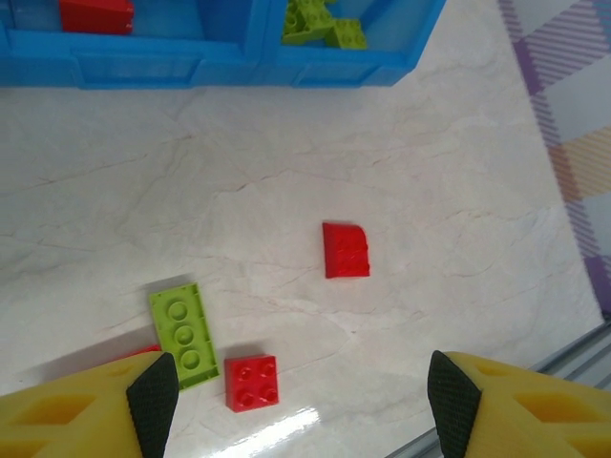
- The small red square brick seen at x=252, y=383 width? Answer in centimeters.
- Approximately 3.6 centimetres
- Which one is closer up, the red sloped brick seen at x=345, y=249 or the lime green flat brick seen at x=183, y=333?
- The lime green flat brick
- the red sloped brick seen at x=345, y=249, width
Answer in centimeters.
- Approximately 3.6 centimetres
